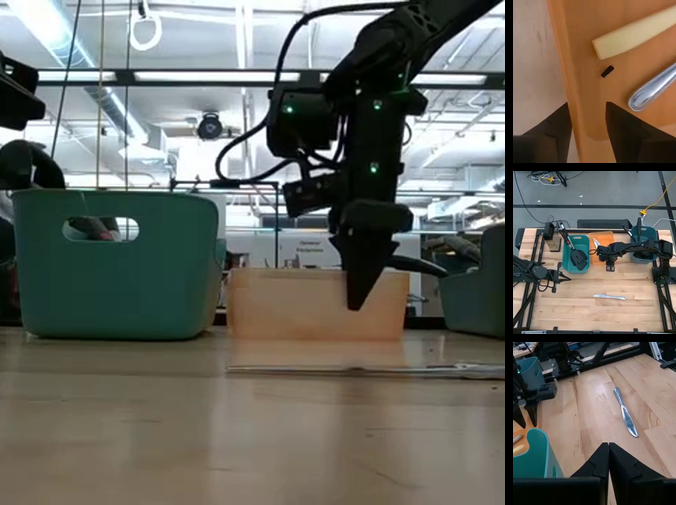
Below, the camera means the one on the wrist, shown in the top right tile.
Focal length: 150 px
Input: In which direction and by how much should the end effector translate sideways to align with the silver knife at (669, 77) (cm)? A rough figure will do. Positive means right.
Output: 8
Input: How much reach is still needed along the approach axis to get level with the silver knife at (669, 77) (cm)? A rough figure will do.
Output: 3
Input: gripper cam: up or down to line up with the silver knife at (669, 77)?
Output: up
